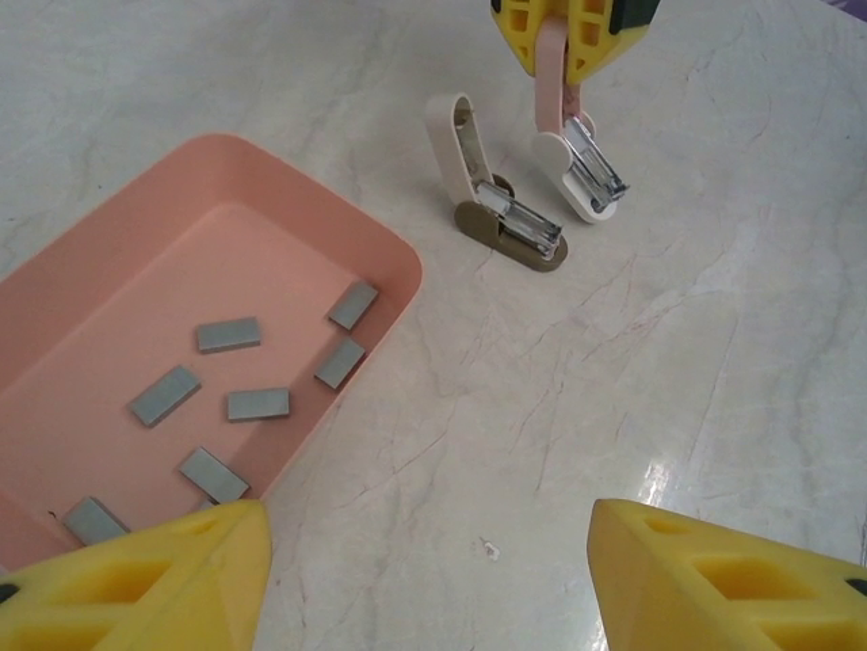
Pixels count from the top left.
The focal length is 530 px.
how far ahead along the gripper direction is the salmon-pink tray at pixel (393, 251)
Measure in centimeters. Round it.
17

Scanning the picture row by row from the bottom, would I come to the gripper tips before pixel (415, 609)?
no

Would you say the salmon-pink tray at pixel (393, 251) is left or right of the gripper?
left

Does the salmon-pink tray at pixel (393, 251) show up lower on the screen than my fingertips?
no

